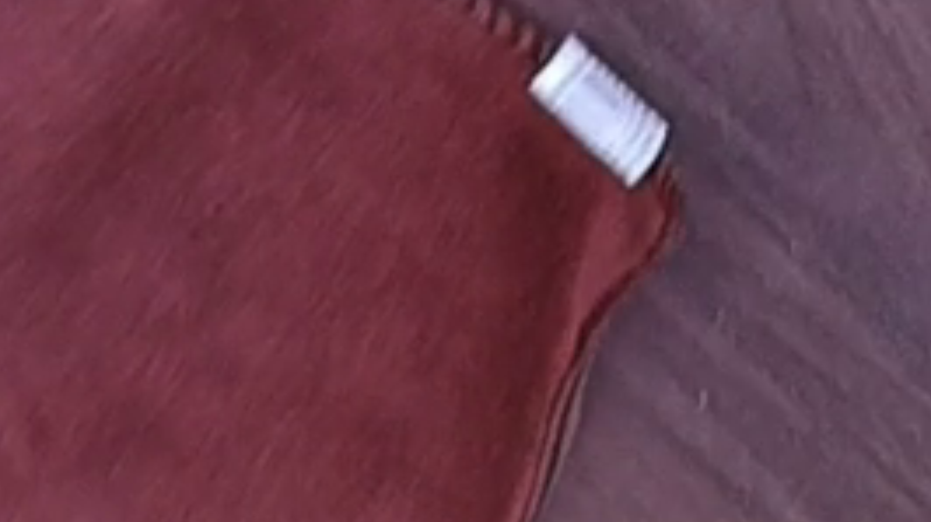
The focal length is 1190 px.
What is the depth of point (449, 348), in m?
0.21
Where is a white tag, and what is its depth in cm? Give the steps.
Position in the image: (575, 85)
Opposite edges: (549, 59), (653, 163)
Apparent span = √((653 − 549)² + (163 − 59)²) = 147 px
True span ≈ 2.6 cm
Distance from the camera = focal length × true span / apparent span = 1190 × 2.6 / 147 = 21.0 cm
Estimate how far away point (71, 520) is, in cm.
19.6
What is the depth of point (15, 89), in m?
0.19
